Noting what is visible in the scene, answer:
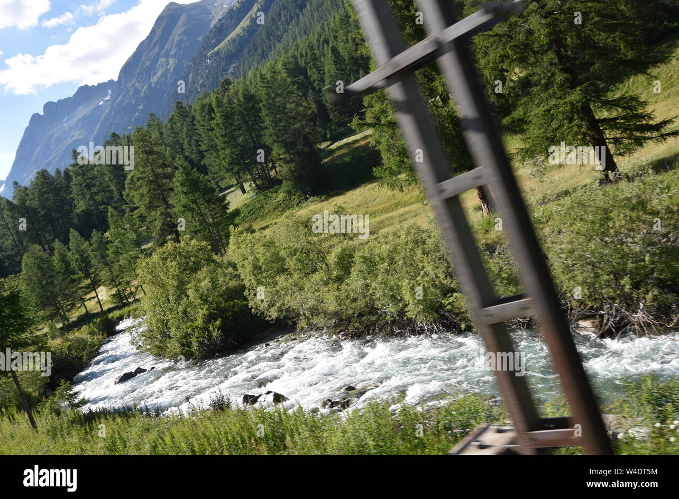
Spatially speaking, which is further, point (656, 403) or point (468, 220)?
point (656, 403)

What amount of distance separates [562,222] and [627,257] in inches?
76.1

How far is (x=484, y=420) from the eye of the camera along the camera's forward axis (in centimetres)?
651

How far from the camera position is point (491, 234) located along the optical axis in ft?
65.7

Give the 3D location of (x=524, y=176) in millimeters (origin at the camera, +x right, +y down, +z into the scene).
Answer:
(7728, -3041, 19358)

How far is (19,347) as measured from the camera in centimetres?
1839

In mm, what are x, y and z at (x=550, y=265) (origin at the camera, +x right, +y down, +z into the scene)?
(5966, 442, 13104)

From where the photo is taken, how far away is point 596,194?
13.3m

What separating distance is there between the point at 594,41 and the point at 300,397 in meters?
18.8

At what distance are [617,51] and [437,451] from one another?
21.4 meters

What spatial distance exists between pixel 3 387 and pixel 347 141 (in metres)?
54.0

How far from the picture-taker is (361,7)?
341 centimetres

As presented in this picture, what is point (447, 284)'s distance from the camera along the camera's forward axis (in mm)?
16851

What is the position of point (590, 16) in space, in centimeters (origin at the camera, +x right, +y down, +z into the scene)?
(1031, -958, 1902)

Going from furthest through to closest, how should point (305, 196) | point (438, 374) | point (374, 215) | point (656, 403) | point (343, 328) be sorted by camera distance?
1. point (305, 196)
2. point (374, 215)
3. point (343, 328)
4. point (438, 374)
5. point (656, 403)

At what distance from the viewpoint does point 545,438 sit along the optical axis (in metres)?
3.14

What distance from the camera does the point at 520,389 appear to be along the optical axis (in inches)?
127

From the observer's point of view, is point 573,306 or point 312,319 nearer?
point 573,306

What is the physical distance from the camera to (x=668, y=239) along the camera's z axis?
1245 cm

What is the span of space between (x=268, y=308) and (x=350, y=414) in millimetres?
16790

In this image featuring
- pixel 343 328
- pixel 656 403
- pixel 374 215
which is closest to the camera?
pixel 656 403

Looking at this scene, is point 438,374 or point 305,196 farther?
point 305,196

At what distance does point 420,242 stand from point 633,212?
7.58 metres
